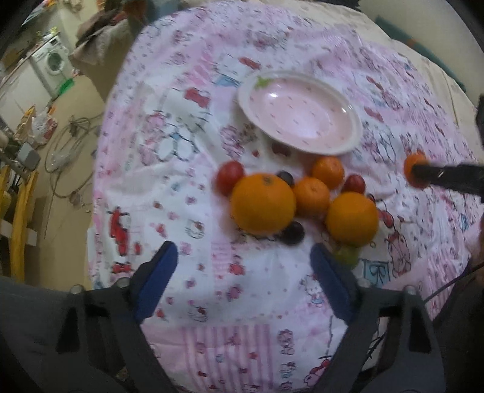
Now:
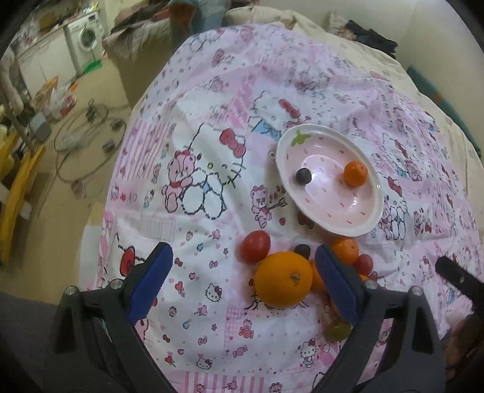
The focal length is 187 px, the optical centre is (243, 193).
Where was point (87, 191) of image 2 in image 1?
[85, 200]
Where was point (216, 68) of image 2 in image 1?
[176, 46]
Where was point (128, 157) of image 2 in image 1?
[109, 138]
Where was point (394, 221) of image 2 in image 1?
[379, 144]
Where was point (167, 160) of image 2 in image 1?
[141, 126]
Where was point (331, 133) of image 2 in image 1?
[294, 74]
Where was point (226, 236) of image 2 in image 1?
[200, 173]
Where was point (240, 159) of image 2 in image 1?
[206, 108]
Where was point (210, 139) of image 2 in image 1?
[175, 98]
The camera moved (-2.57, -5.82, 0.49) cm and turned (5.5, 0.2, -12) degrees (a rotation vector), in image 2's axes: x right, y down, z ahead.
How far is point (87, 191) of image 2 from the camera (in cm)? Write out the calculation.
Match in image 1: (85, 200)
Lens distortion: too large to triangulate
Depth by eye ~ 68.6 cm
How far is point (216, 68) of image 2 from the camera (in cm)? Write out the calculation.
Match in image 1: (176, 46)
Lens distortion: too large to triangulate
Depth by eye ~ 33.5 cm
